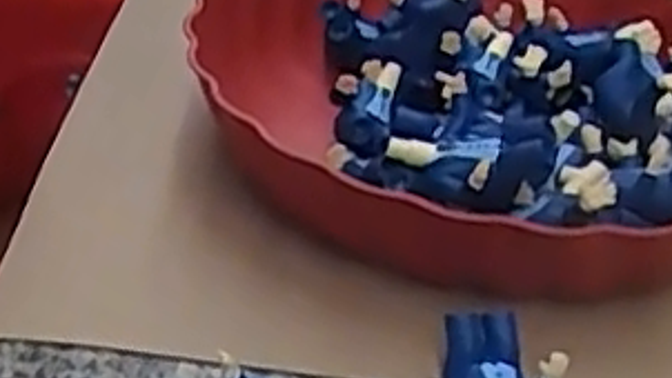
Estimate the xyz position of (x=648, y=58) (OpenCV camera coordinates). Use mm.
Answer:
(127, -53, 508)

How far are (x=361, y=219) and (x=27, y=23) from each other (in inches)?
34.83

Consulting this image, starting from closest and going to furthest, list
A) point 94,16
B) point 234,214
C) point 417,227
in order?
point 417,227
point 234,214
point 94,16

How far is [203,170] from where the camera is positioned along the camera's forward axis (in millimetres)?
487

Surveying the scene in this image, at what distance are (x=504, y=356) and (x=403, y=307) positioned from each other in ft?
0.192

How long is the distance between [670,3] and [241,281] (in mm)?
256

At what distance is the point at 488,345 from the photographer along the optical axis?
0.384 meters

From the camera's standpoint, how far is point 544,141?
430mm

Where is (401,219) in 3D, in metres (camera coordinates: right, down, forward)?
(0.021, 0.010, 0.408)

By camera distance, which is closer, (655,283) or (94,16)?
(655,283)

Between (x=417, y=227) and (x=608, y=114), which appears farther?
(x=608, y=114)

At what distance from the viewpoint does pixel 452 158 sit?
43.5 cm

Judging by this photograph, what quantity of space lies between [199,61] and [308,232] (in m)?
0.074

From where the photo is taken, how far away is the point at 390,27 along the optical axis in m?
0.533

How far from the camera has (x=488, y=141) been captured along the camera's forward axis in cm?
43.4

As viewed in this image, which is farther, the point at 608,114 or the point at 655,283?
the point at 608,114

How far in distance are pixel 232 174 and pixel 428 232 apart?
3.84 inches

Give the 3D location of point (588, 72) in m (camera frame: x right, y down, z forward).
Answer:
(0.107, -0.049, 0.526)

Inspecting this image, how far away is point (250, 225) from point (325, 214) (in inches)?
1.76

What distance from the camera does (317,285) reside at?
0.446 m

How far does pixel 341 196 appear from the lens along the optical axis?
41.3 centimetres

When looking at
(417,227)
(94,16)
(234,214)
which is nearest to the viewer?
(417,227)

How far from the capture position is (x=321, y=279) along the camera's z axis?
44.6 cm
